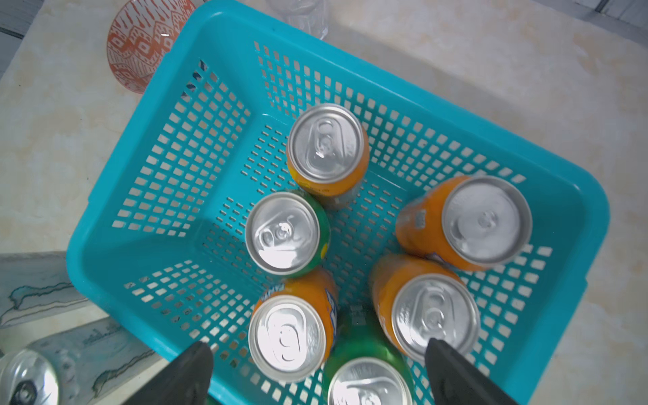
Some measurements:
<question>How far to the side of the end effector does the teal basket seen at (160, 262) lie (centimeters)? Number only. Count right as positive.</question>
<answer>-16.7</answer>
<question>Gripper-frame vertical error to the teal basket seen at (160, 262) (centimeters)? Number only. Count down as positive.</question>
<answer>6.0</answer>
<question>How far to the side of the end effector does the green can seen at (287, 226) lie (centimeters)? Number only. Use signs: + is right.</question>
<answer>-2.5</answer>
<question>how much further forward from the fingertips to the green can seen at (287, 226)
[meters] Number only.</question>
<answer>0.081</answer>
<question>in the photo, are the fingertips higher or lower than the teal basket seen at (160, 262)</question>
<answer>lower</answer>
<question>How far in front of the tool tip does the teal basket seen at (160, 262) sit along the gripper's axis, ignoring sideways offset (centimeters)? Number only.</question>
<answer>12.7</answer>
